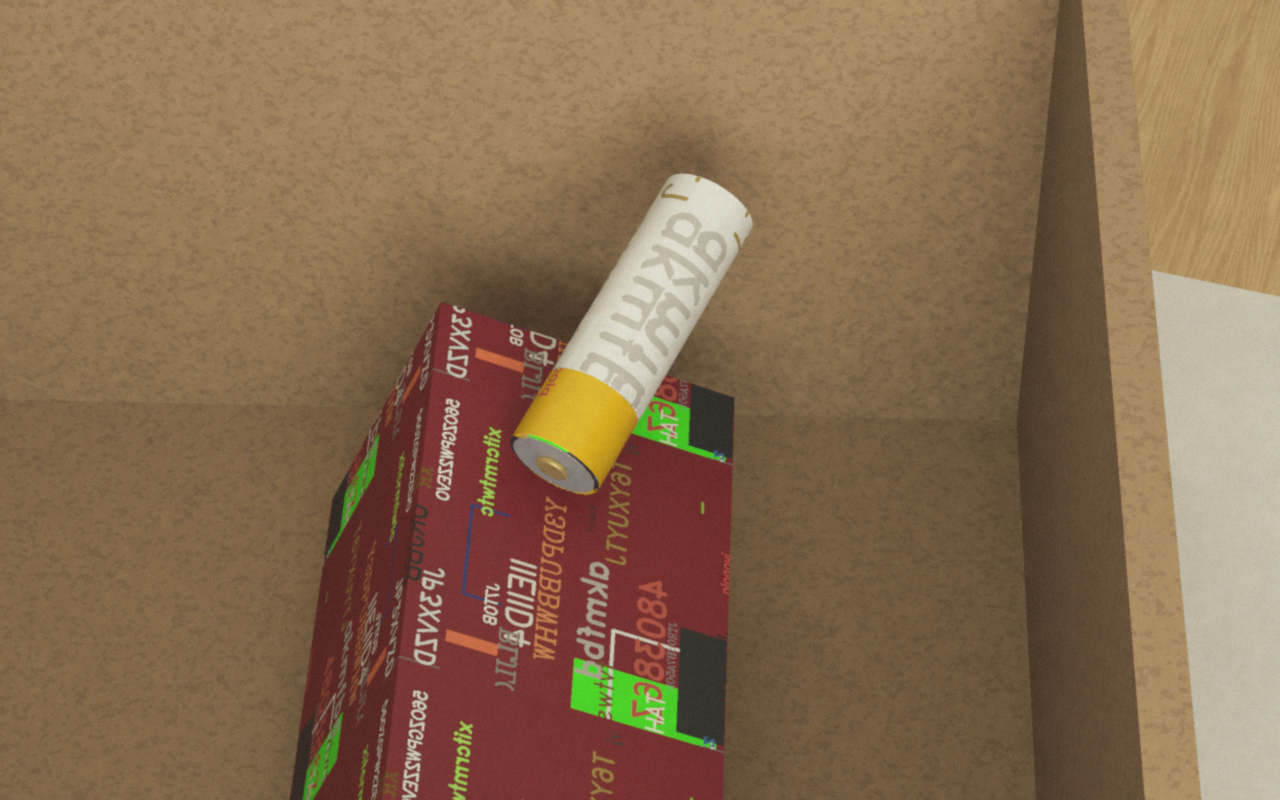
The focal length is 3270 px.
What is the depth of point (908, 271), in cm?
77.2
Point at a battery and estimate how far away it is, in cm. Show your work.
Pixel: (631, 334)
Endpoints: (545, 479), (720, 187)
Span in the image = sqrt((720 - 545)^2 + (479 - 187)^2) = 340 px
Physical span ≈ 7.3 cm
Depth = focal length * physical span / span in the image = 3270 * 7.3 / 340 = 70.2 cm
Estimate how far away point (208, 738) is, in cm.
74.4
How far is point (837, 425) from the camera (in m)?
0.81
